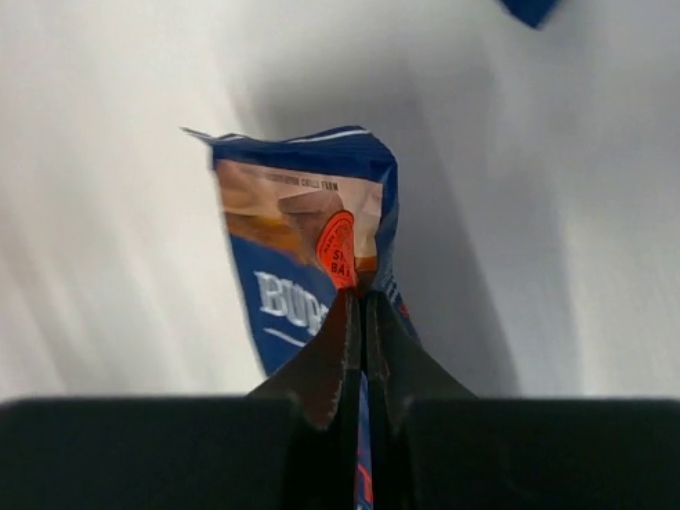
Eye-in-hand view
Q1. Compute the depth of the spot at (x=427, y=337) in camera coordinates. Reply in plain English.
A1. The distance from the camera to the spot at (x=427, y=337) is 22.9 centimetres.

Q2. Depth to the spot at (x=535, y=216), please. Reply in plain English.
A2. In this image, the depth of the spot at (x=535, y=216) is roughly 18.5 centimetres.

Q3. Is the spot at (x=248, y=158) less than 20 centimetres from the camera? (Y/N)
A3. Y

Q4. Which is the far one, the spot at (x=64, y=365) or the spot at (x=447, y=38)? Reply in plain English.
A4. Comparing the spot at (x=447, y=38) and the spot at (x=64, y=365), the more distant object is the spot at (x=64, y=365).

